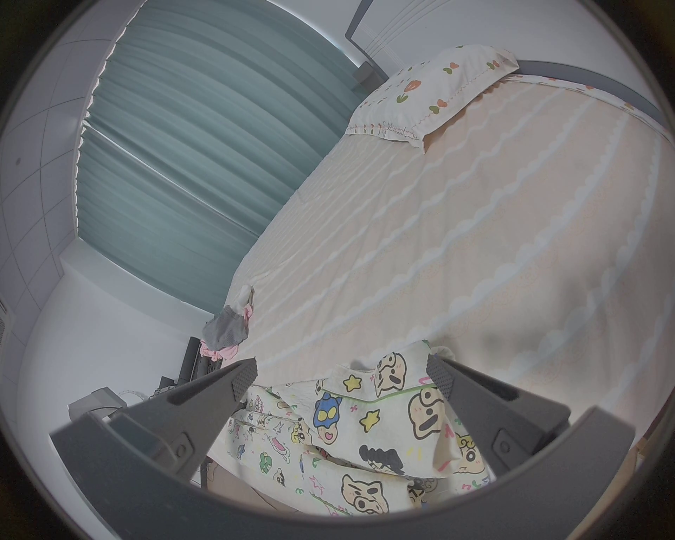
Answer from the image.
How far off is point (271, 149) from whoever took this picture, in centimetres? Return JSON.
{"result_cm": 122.1}
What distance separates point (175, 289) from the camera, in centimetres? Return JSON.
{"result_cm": 192.5}
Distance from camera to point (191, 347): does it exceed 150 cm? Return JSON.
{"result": true}
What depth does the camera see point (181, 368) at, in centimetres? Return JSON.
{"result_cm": 165.4}
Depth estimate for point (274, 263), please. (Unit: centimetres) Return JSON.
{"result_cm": 71.9}
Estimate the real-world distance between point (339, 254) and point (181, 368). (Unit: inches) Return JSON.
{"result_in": 103.4}
